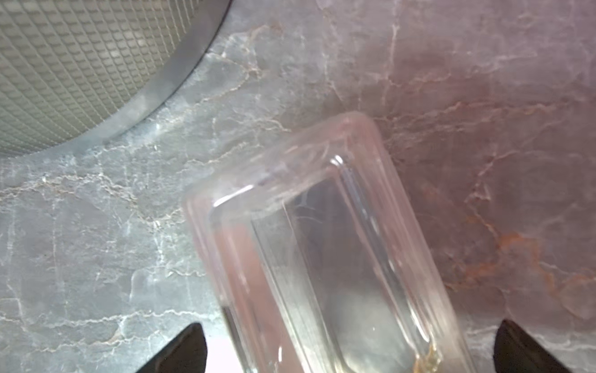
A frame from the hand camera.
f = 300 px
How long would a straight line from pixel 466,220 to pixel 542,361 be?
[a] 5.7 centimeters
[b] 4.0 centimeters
[a]
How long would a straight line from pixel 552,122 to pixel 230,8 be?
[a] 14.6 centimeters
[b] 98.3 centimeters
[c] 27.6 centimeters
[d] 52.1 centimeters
[a]
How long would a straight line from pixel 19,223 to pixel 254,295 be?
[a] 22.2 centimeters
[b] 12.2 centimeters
[b]
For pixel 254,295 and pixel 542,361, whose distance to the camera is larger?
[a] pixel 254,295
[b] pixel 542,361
[a]
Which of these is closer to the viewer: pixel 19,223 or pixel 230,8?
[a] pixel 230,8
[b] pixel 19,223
[a]
